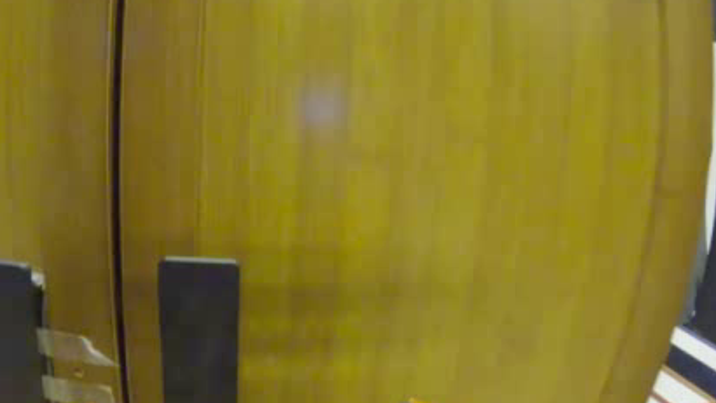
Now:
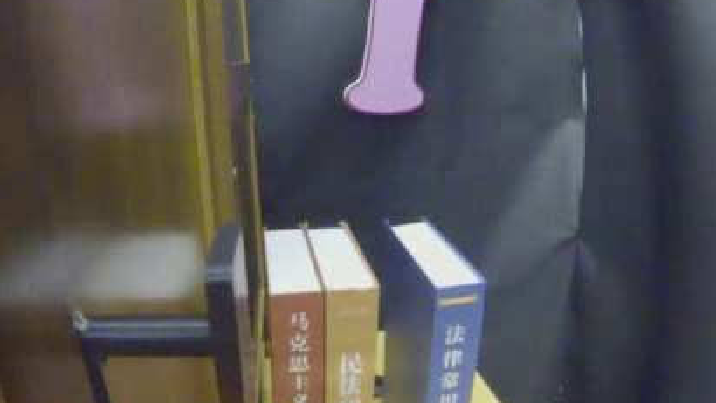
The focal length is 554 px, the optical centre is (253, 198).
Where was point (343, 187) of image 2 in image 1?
hidden
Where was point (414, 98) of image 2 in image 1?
hidden
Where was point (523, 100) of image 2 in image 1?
hidden
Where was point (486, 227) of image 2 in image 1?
hidden
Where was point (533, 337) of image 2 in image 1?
out of view
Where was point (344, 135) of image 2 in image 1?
hidden
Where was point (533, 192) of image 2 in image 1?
hidden
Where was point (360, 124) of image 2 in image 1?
hidden
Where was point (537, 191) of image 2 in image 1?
hidden
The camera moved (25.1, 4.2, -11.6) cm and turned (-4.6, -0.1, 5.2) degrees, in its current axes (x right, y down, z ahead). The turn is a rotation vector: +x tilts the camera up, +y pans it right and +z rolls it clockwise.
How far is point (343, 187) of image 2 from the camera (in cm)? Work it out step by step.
In image 1: hidden, so can't triangulate
Depth by eye ≈ 96.2 cm
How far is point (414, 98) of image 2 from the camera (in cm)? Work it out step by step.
In image 1: hidden, so can't triangulate
Depth by eye ≈ 92.1 cm
